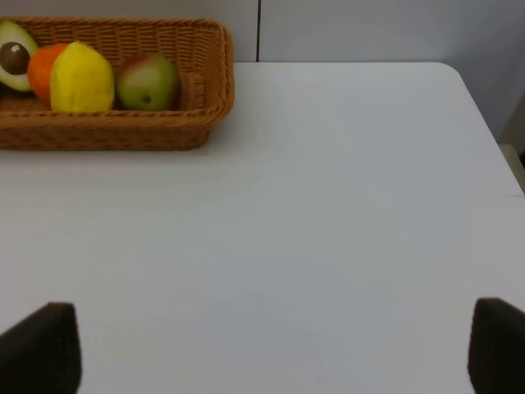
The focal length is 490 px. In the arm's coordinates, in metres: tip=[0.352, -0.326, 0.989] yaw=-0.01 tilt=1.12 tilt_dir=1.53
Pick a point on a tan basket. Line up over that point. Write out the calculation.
Tan basket: at (107, 132)
Where the gripper would land: below the image
Error right in the image ≈ -0.147 m
Error up in the image ≈ 0.343 m
Image right, in the arm's axes = (cos(yaw), sin(yaw)) = (cos(-0.01), sin(-0.01)) = (1.000, -0.010)
Image up, in the arm's axes = (-sin(yaw), cos(yaw)) = (0.010, 1.000)
Move = error right × image right + error up × image up = -0.147 × (1.000, -0.010) + 0.343 × (0.010, 1.000) = (-0.144, 0.344) m
New position = tip + move = (0.352, -0.326) + (-0.144, 0.344) = (0.208, 0.018) m
Length of the move = √((-0.144)² + 0.344²) = 0.373 m
Lined up already (within 0.02 m)? 0.373 ≥ 0.02, so no
